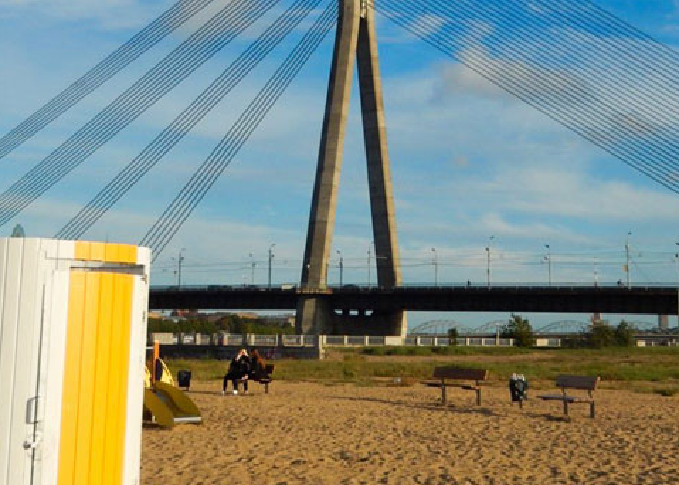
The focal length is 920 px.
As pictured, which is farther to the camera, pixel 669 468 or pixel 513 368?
pixel 513 368

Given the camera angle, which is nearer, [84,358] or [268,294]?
[84,358]

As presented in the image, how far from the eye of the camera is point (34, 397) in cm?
589

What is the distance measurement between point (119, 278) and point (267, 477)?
4.94 metres

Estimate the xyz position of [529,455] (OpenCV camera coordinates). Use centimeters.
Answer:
(249, 278, 1220)

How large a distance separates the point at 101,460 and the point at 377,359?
35.8 meters

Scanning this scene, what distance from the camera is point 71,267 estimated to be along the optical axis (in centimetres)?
610

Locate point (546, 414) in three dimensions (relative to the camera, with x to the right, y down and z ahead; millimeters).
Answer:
(3893, 3227, 17489)

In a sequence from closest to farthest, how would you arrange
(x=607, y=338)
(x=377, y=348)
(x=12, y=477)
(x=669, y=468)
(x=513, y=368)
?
1. (x=12, y=477)
2. (x=669, y=468)
3. (x=513, y=368)
4. (x=377, y=348)
5. (x=607, y=338)

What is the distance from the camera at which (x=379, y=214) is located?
47552mm

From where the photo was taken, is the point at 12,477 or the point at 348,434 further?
the point at 348,434

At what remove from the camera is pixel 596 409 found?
61.3 feet

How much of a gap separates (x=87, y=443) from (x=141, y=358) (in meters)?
0.67

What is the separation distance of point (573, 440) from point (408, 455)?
295 centimetres

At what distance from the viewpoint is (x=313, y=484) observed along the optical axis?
10.2m

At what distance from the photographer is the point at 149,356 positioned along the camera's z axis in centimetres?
2185

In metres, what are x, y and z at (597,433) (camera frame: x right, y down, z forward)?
(4.05, 2.98, 14.59)

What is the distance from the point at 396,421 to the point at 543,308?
46.1m

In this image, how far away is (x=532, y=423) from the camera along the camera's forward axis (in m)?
16.0

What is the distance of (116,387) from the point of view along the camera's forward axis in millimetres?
6322

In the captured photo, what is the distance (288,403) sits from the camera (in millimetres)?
19602

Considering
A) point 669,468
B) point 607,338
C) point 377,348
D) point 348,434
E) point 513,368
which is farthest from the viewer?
point 607,338

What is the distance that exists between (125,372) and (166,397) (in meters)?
9.83
